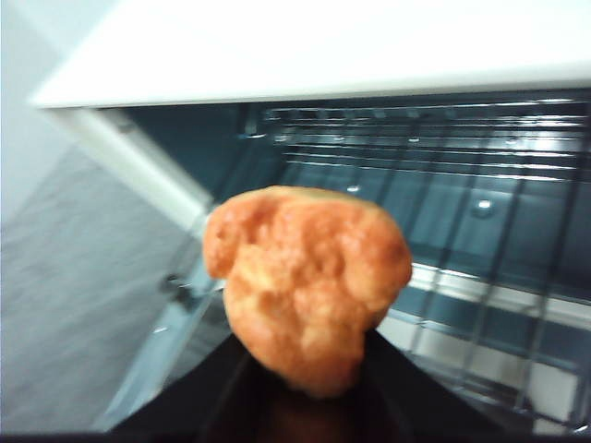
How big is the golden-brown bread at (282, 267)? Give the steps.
Actual size: about 4.3 cm
Edge pixels: (207, 228), (381, 320)
Size in the image = sqrt((381 - 207)^2 + (320 - 228)^2) = 197 px
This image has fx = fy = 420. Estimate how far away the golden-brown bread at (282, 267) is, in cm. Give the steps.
Distance from the camera = focal length * actual size / size in the image = 420 * 4.3 / 197 = 9.2 cm
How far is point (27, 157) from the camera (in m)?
0.74
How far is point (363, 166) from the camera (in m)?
0.33
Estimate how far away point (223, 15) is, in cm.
17.1
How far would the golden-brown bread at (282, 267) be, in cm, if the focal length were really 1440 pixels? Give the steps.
Distance from the camera = focal length * actual size / size in the image = 1440 * 4.3 / 197 = 31.4 cm
